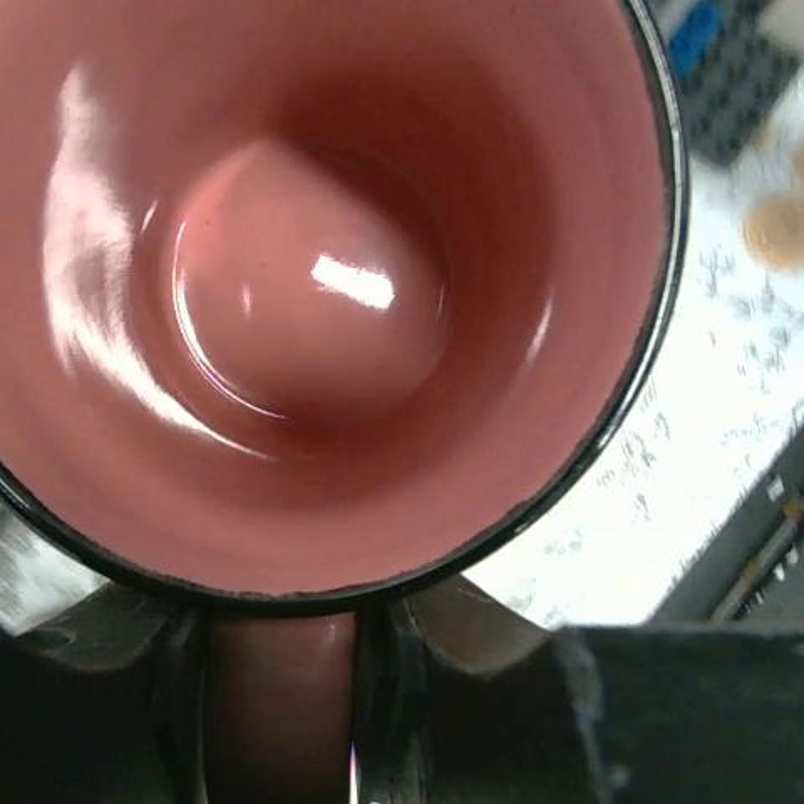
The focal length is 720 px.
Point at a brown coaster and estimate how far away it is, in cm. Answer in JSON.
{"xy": [784, 225], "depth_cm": 36.0}
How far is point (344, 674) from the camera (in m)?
0.10
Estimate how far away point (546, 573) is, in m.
0.36
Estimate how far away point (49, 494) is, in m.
0.09
